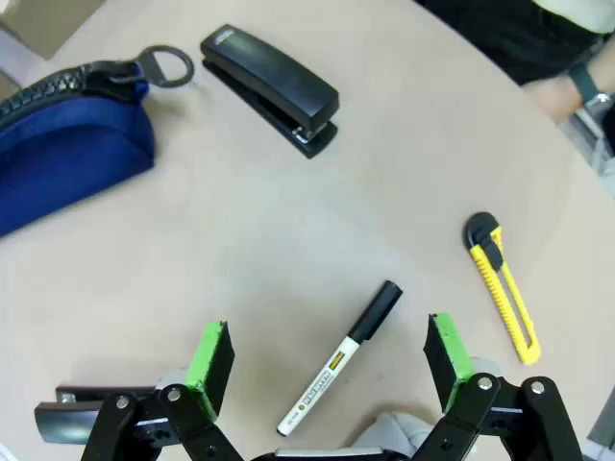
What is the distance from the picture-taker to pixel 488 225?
0.260 m

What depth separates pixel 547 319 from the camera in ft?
0.881

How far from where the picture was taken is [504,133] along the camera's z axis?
0.927 feet

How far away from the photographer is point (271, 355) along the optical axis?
0.240m

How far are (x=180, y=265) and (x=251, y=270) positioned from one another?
0.052 meters

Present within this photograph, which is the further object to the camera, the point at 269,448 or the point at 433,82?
the point at 433,82

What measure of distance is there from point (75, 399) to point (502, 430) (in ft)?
0.907

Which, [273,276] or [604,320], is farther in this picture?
[604,320]

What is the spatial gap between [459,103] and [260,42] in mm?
181

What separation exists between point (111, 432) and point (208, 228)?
0.181m

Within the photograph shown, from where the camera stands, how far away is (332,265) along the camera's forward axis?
25.1cm

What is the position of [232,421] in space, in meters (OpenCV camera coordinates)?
(-0.056, 0.136, 0.231)

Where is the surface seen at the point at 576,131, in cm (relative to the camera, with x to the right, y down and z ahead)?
(133.4, -52.9, 131.5)

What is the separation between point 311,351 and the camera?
0.243 m

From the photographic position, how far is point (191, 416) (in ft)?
0.279

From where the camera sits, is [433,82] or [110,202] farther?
[433,82]

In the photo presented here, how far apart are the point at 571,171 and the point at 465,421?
0.341 metres

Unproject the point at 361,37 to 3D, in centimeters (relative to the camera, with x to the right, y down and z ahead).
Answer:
(4.8, -17.8, 27.5)

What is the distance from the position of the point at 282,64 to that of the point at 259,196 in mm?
95

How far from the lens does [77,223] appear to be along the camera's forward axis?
0.761ft

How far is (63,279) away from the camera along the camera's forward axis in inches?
8.90
